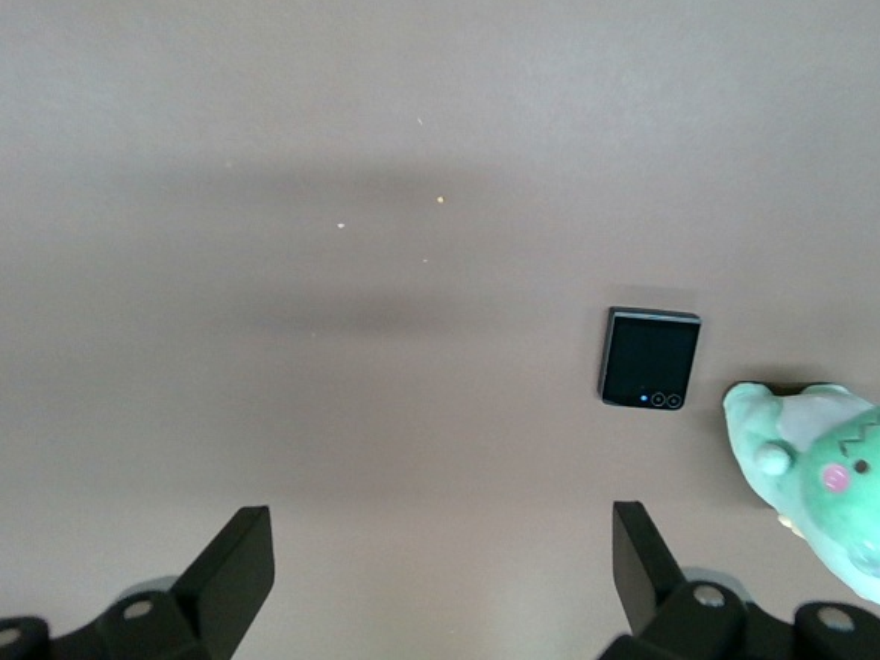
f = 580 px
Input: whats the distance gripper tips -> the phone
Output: 34 centimeters, roughly.
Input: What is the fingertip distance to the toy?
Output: 30 centimeters from the fingertips.
